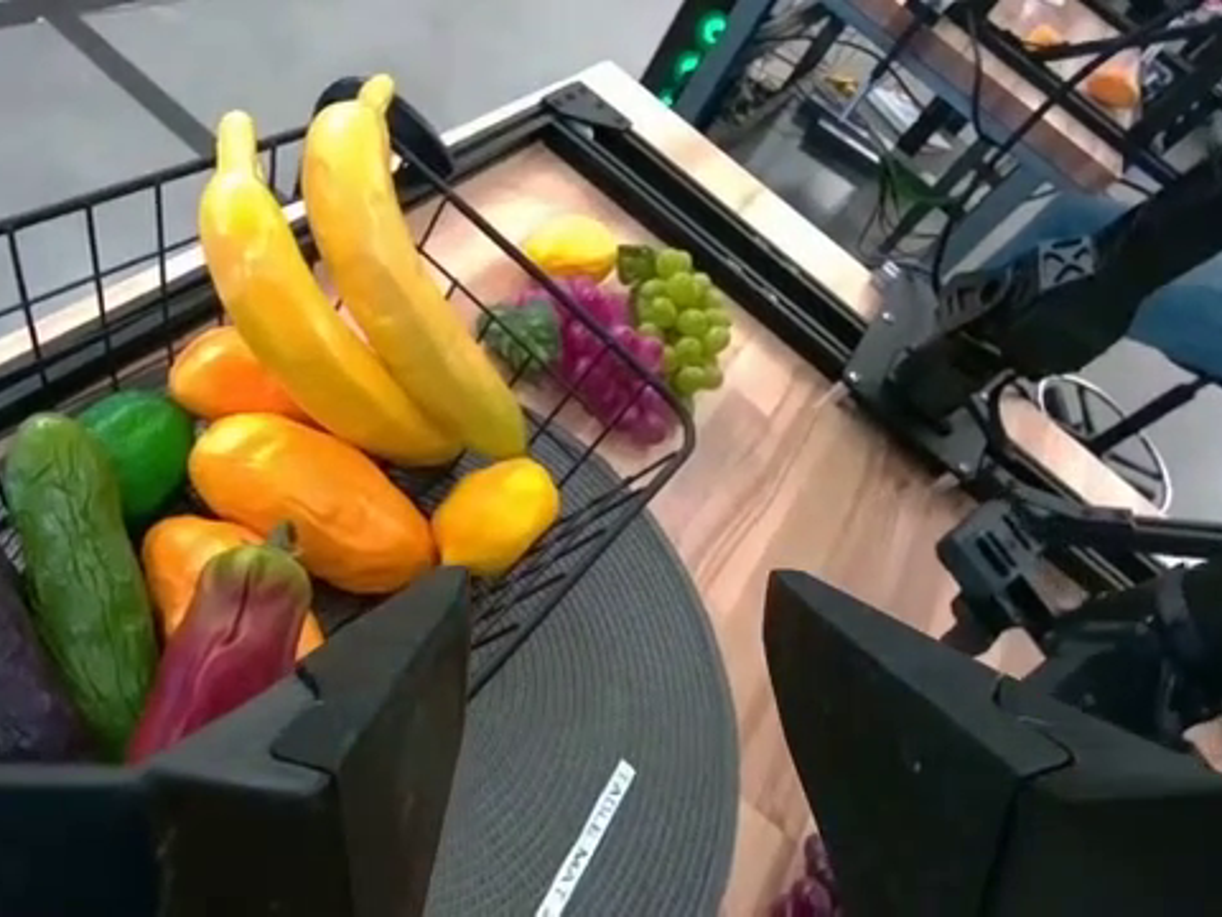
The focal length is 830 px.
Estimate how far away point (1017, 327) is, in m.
0.546
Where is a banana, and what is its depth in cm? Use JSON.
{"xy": [334, 378], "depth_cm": 33.5}
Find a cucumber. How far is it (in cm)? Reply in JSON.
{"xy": [90, 599], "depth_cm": 28.3}
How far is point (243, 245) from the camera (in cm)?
30.6
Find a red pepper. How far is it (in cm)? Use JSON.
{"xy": [232, 645], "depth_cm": 27.3}
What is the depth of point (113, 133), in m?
1.598
